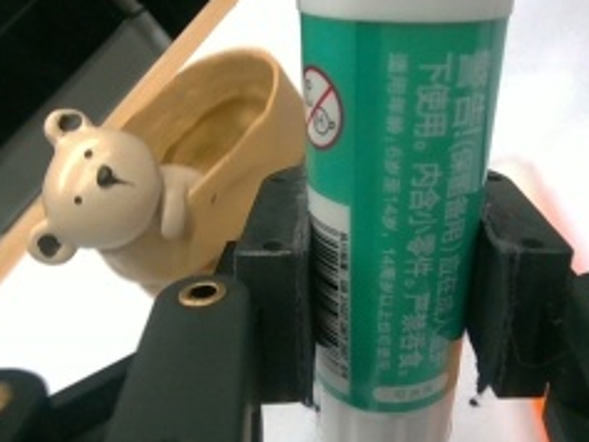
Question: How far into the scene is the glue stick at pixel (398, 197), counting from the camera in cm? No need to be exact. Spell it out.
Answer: eight centimetres

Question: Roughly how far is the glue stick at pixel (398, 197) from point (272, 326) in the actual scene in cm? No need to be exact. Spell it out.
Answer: three centimetres

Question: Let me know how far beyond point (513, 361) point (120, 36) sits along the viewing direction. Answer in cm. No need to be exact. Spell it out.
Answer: one hundred sixty-seven centimetres

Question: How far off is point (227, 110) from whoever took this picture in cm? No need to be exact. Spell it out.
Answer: nineteen centimetres

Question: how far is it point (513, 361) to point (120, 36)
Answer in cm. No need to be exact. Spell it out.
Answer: one hundred eighty-five centimetres

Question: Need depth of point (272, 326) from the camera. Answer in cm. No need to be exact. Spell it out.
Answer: eight centimetres

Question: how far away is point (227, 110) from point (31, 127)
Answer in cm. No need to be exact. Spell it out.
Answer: one hundred sixty centimetres

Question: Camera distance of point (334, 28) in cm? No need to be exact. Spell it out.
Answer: seven centimetres

